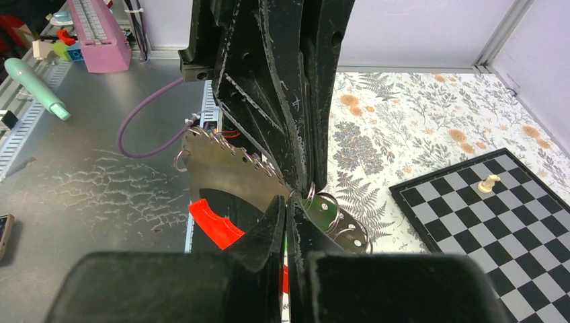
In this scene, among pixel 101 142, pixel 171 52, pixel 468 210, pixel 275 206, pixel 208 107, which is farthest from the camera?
pixel 171 52

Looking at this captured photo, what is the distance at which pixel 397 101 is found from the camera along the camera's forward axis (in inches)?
28.86

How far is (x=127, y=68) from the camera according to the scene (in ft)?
2.386

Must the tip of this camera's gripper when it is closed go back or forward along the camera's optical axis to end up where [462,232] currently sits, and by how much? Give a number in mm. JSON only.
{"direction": "forward", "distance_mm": 350}

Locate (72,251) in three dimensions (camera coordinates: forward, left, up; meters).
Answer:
(0.446, 0.335, -0.134)

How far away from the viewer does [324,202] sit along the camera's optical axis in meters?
0.162

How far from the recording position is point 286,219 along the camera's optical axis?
111 mm

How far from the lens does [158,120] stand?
630mm

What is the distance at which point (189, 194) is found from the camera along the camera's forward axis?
1.714 ft

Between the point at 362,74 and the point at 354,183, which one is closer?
the point at 354,183

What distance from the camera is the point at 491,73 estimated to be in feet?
2.882

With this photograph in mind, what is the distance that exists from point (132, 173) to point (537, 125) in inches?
37.07

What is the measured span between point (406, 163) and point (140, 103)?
577 mm

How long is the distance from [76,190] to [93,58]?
0.355m

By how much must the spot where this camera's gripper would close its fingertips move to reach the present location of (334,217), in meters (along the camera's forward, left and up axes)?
(0.010, -0.026, -0.010)

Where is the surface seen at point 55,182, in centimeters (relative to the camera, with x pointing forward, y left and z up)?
(51.7, 41.8, -3.2)

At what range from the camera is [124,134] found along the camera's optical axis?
59.8cm

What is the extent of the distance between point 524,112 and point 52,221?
42.07 inches

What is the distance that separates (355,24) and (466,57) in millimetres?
400

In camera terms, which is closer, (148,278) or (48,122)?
(148,278)

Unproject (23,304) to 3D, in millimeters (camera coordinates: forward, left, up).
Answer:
(400, 366, -193)

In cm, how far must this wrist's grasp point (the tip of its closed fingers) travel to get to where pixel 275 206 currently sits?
2.7

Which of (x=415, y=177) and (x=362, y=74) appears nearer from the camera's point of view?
(x=415, y=177)

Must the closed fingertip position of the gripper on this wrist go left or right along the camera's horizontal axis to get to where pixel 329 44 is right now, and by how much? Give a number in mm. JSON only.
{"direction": "right", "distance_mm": 20}

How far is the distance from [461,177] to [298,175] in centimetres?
54.0

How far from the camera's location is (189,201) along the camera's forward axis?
1.688 ft

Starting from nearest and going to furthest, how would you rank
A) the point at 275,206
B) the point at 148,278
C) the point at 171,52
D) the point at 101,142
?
the point at 148,278, the point at 275,206, the point at 101,142, the point at 171,52
